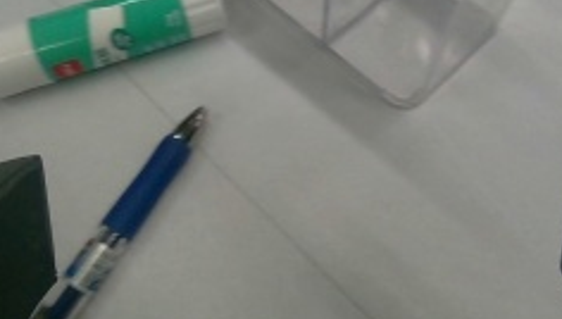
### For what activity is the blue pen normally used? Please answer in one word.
Writing

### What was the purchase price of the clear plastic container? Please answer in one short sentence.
The price of the container cannot be determined from the photo.

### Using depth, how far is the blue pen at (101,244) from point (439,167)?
4.6 inches

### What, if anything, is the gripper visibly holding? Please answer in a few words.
Nothing visible.

